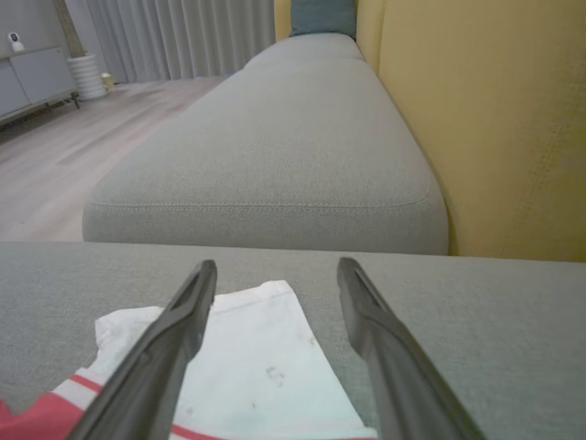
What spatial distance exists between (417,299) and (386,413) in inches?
6.12

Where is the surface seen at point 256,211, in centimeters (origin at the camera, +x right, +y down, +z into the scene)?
(-5.0, -1.1, 40.2)

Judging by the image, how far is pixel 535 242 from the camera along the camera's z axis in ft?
1.098

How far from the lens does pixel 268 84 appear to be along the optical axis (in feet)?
2.718

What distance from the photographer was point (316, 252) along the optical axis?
26.2 cm

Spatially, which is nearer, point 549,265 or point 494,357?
point 494,357

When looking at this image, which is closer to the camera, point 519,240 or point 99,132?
point 519,240

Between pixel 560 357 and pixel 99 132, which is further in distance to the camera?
pixel 99 132

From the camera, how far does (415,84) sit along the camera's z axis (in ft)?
2.215

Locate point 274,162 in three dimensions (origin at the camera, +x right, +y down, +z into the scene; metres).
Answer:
(-0.028, -0.083, 0.448)

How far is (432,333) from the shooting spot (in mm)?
179

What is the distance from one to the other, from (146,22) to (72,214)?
3016mm

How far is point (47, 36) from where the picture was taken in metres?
2.638

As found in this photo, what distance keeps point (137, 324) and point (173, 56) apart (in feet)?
12.581

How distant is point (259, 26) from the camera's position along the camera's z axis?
309.9cm

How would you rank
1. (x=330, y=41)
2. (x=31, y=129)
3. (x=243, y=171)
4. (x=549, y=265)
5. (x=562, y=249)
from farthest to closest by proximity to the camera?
(x=31, y=129)
(x=330, y=41)
(x=243, y=171)
(x=562, y=249)
(x=549, y=265)

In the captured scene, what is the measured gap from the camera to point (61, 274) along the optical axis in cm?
24.3

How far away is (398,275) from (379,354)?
6.76 inches

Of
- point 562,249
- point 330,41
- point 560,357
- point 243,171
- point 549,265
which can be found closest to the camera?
point 560,357

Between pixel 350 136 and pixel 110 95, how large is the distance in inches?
132.22

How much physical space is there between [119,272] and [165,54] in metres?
3.800

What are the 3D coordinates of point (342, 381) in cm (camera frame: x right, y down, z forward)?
(2.6, 8.4, 15.2)

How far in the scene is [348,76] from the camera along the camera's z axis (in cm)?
89.9
